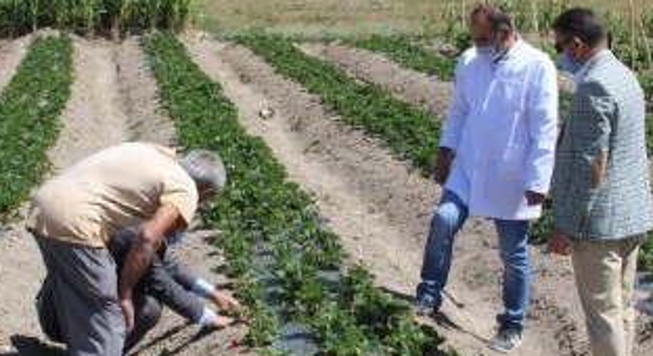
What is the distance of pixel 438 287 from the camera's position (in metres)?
7.83

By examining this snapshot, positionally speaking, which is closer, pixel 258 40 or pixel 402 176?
pixel 402 176

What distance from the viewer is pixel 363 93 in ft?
55.3

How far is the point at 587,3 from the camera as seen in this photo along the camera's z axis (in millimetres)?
27817

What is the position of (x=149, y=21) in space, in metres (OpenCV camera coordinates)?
(-3.75, -3.31, 27.04)

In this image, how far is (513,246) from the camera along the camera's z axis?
738 cm

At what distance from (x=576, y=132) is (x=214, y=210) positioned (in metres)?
4.47

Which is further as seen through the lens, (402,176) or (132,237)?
(402,176)

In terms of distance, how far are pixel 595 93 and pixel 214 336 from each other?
2.74 metres

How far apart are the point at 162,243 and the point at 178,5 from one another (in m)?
20.7

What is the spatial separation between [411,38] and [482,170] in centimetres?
1704

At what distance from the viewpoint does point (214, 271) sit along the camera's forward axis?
9089 mm

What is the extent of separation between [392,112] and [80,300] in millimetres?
8815

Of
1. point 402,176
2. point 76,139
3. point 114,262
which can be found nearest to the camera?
point 114,262

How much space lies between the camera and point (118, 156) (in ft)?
20.5

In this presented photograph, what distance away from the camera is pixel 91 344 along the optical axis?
644 cm

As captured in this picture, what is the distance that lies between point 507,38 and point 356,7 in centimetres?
2286

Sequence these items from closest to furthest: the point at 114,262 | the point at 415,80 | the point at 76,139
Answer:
the point at 114,262 → the point at 76,139 → the point at 415,80

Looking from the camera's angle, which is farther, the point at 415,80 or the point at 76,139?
the point at 415,80

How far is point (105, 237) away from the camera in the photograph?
20.8ft

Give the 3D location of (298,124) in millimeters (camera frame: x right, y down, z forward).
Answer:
(-361, -678, 16315)

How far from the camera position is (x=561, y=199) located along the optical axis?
6388 millimetres

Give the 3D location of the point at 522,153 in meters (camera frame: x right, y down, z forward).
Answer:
(1.10, -0.14, 7.31)
